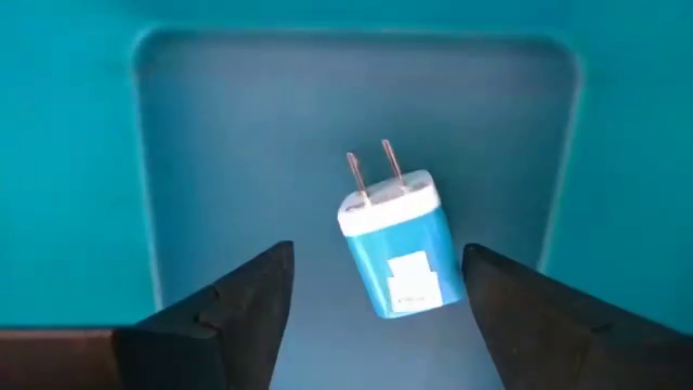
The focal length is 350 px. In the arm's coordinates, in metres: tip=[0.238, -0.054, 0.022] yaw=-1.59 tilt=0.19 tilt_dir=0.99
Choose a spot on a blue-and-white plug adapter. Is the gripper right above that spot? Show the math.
Blue-and-white plug adapter: pixel (395, 244)
Where the gripper would land: (380, 256)
Error right in the picture ~ 0.005 m
Error up in the picture ~ 0.008 m
Picture right, in the arm's axes = (cos(yaw), sin(yaw)) = (cos(-1.59), sin(-1.59)) = (-0.019, -1.000)
Picture up, in the arm's axes = (-sin(yaw), cos(yaw)) = (1.000, -0.019)
Move = error right * picture right + error up * picture up = 0.005 * (-0.019, -1.000) + 0.008 * (1.000, -0.019) = (0.008, -0.005) m
Goal = tip + move = (0.238, -0.054) + (0.008, -0.005) = (0.246, -0.059) m
Length of the move = sqrt(0.008**2 + (-0.005)**2) = 0.009 m
Lined up (within 0.02 m)? 0.009 < 0.02, so yes
